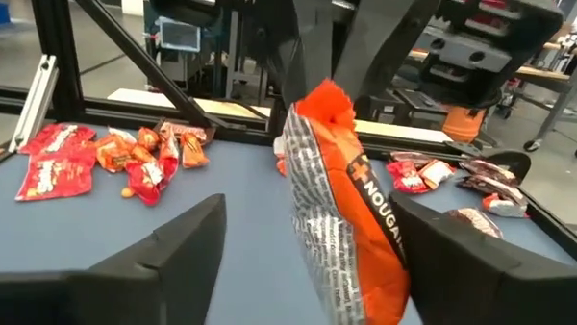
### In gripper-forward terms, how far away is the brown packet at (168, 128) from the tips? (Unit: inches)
14.8 inches

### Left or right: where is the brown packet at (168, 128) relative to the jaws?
left

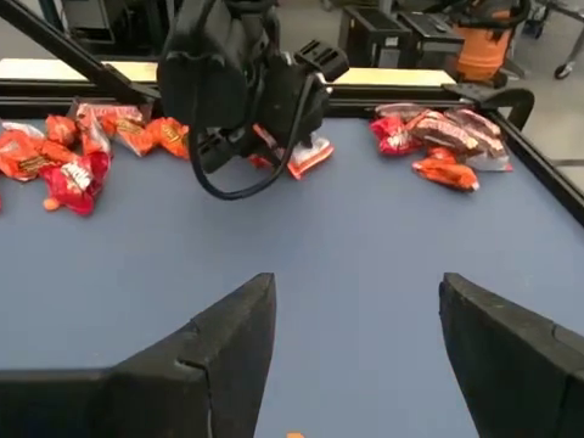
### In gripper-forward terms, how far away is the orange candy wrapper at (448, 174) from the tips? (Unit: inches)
13.8 inches

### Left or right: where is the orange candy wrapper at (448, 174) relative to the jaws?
right

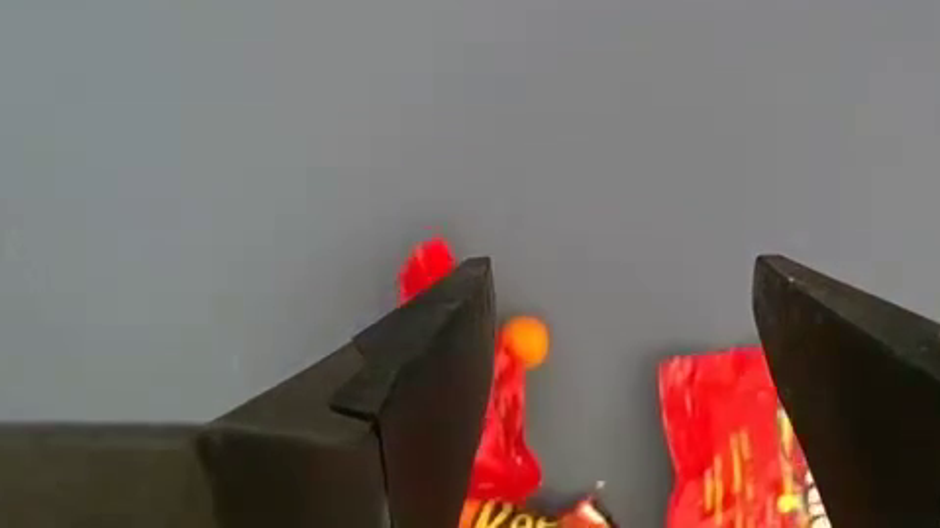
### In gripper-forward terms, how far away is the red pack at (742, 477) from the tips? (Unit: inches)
2.1 inches

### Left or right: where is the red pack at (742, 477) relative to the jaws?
right

